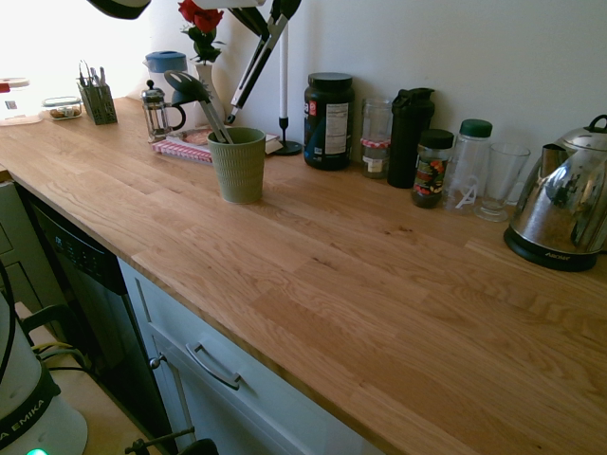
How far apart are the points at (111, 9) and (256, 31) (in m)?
0.286
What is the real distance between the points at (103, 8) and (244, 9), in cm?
24.7
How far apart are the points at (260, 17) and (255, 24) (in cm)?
1.7
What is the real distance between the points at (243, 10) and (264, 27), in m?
0.060
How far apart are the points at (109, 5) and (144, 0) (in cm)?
5.0
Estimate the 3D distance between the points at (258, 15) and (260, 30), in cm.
2.7
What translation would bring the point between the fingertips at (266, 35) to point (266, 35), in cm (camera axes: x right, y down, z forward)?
-0.1, 0.5, -1.0
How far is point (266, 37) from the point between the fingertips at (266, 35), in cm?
1.1
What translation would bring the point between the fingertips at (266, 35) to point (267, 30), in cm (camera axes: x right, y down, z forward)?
0.3, -0.4, -1.1
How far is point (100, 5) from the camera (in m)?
0.529
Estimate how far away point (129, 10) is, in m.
0.549
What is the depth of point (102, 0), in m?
0.521
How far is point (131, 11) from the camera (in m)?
0.553
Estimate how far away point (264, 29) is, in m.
0.740
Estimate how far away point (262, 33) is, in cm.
73.9
